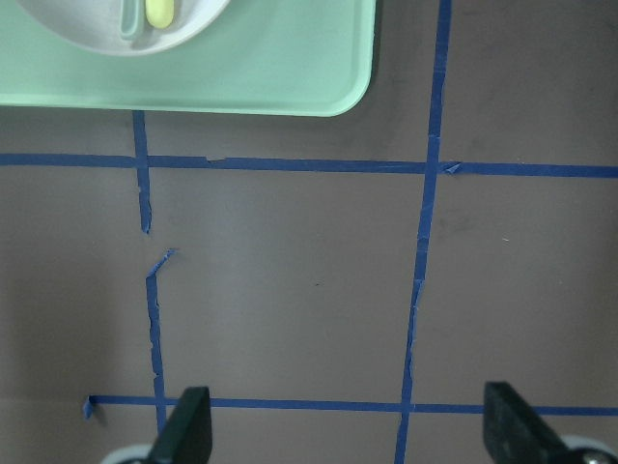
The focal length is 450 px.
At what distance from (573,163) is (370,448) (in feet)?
1.097

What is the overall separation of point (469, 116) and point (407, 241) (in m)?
0.116

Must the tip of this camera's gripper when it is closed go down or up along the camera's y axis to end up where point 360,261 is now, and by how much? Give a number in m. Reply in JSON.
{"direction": "up", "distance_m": 0.033}

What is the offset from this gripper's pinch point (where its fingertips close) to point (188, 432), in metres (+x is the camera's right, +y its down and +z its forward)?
(-0.045, -0.004, -0.040)

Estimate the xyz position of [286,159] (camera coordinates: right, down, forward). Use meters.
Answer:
(-0.020, -0.062, 0.378)

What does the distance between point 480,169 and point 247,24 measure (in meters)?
0.223

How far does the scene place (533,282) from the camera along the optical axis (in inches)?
16.13

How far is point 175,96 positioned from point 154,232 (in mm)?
119

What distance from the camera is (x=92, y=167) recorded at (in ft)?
1.248

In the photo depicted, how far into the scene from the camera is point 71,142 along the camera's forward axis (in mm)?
374

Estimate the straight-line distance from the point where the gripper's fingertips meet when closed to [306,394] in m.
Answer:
0.303

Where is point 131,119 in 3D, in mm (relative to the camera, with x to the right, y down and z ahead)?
(-147, -94, 369)

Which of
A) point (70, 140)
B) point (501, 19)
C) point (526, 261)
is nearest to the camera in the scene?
point (501, 19)

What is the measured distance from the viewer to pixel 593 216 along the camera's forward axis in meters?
0.391

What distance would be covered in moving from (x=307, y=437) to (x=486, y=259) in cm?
25.2

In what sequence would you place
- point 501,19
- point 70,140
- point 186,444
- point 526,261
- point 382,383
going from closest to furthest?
point 186,444, point 501,19, point 70,140, point 526,261, point 382,383

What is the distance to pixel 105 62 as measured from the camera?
0.356 metres

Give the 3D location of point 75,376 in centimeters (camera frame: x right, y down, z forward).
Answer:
(-23.0, 14.0, 43.9)

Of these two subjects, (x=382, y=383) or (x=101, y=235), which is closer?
(x=101, y=235)

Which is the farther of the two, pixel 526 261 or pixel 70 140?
pixel 526 261

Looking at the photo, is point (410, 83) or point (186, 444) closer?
point (186, 444)

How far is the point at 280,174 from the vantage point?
38.2cm

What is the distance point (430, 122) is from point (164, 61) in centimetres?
21.9

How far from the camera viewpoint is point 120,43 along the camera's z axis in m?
0.351

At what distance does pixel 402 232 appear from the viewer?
1.300 feet

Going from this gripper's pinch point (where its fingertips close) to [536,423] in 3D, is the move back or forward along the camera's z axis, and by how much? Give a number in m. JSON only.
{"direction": "back", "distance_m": 0.043}

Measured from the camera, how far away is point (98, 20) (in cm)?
34.7
